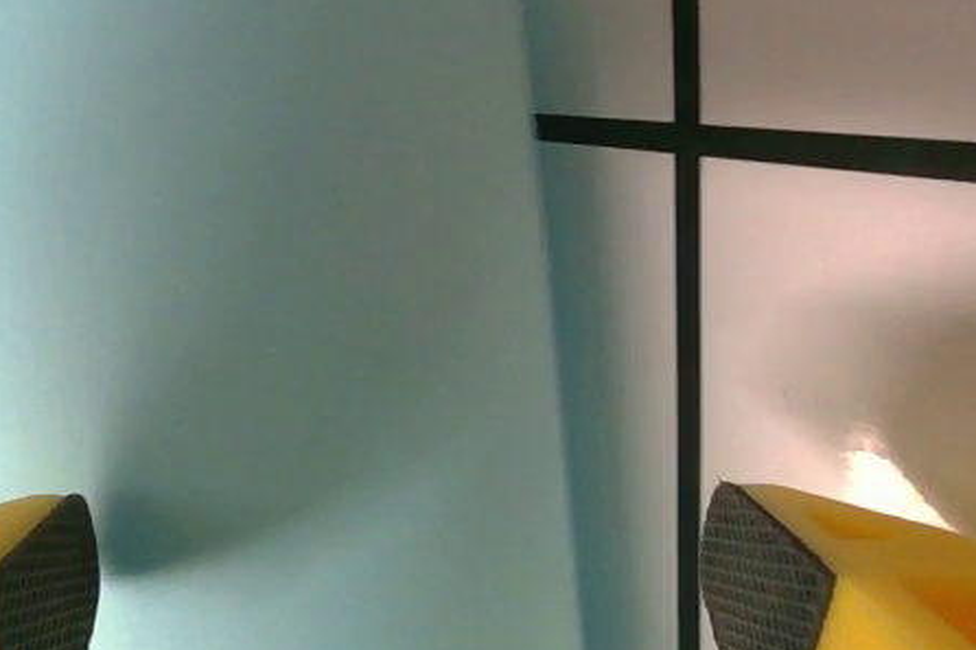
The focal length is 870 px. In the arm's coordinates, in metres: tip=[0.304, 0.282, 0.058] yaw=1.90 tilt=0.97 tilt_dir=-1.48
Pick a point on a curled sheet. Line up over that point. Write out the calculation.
Curled sheet: at (163, 294)
Where the gripper would land: (672, 409)
Offset right in the image ≈ -0.011 m
Offset up in the image ≈ 0.029 m
Image right, in the arm's axes = (cos(yaw), sin(yaw)) = (cos(1.90), sin(1.90)) = (-0.323, 0.946)
Image up, in the arm's axes = (-sin(yaw), cos(yaw)) = (-0.946, -0.323)
Move = offset right × image right + offset up × image up = -0.011 × (-0.323, 0.946) + 0.029 × (-0.946, -0.323) = (-0.024, -0.020) m
Target = tip + move = (0.304, 0.282) + (-0.024, -0.020) = (0.280, 0.262) m
Distance to move = √((-0.024)² + (-0.020)²) = 0.031 m
Already lined up (within 0.02 m)? 0.031 ≥ 0.02, so no
